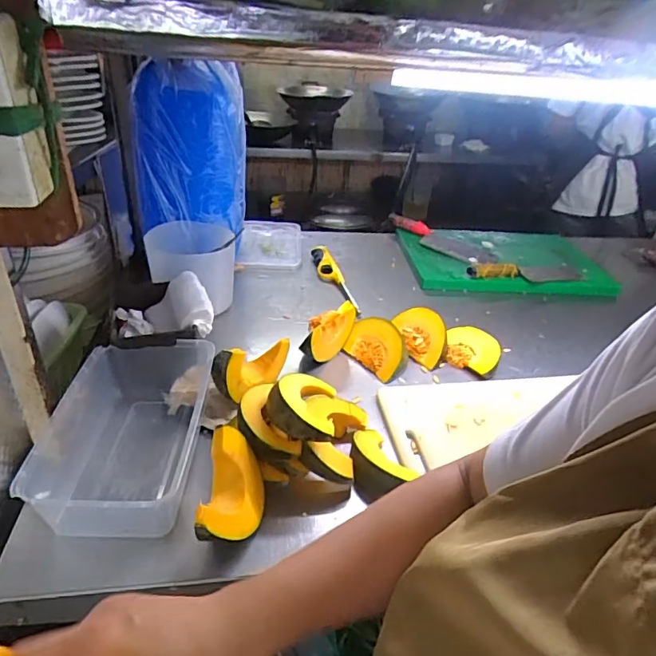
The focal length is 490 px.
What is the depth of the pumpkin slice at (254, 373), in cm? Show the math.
Edges: (211, 372), (287, 357)
Physical size ≈ 10.7 cm
Size in pixels = √((287 - 211)² + (372 - 357)²) = 77 px
Distance = focal length × physical size / size in pixels = 490 × 10.7 / 77 = 68.1 cm
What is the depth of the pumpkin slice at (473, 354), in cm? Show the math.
Edges: (445, 352), (502, 352)
Physical size ≈ 9.5 cm
Size in pixels = 502 - 445 = 57 px
Distance = focal length × physical size / size in pixels = 490 × 9.5 / 57 = 81.7 cm
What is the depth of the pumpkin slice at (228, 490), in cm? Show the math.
Edges: (238, 430), (215, 538)
Physical size ≈ 11.5 cm
Size in pixels = √((238 - 215)² + (538 - 430)²) = 110 px
Distance = focal length × physical size / size in pixels = 490 × 11.5 / 110 = 51.2 cm
